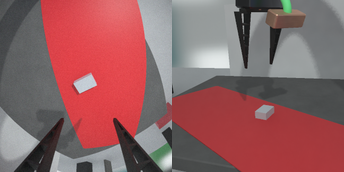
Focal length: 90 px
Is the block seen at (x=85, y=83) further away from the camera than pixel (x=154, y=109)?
no

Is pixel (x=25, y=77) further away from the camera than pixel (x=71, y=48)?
yes

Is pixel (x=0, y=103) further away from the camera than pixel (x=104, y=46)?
yes

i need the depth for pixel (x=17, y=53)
18.2 cm

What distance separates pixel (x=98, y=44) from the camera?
17.5 cm

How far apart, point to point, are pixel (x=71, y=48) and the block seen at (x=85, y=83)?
8.0 cm

